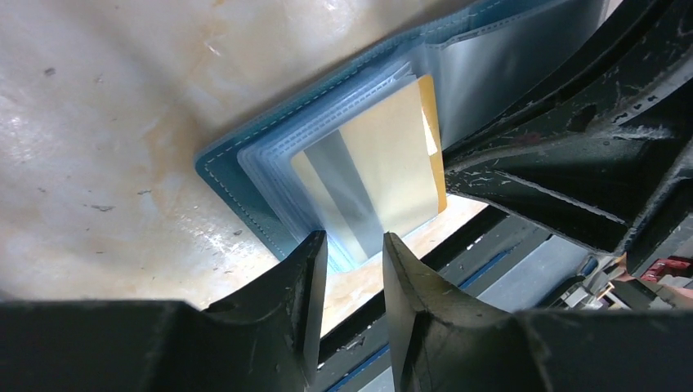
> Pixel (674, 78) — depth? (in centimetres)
7.6 cm, roughly.
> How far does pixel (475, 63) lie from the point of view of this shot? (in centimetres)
12.7 cm, roughly.
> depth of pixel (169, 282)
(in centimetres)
Estimated at 13.5 cm.
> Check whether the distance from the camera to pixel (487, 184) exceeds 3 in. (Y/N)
Y
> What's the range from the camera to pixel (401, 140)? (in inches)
About 5.1 in.
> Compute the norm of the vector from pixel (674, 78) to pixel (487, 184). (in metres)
Somewhere around 0.081 m.
